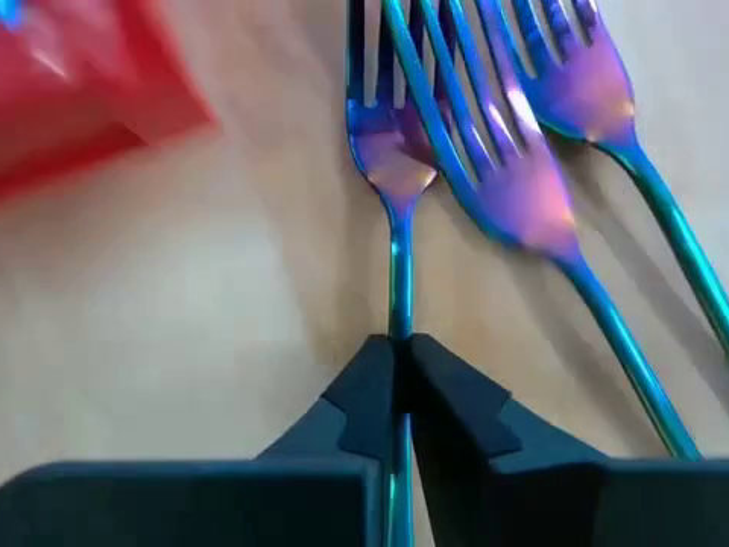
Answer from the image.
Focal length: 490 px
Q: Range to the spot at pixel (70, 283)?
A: 10.9 cm
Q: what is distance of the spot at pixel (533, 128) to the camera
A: 10.5 cm
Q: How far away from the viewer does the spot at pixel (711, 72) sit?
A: 11.0 cm
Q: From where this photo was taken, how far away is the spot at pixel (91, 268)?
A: 10.9 cm
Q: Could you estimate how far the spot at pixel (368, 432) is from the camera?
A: 6.4 cm
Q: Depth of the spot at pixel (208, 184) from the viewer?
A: 10.9 cm
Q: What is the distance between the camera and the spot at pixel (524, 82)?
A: 10.6 cm
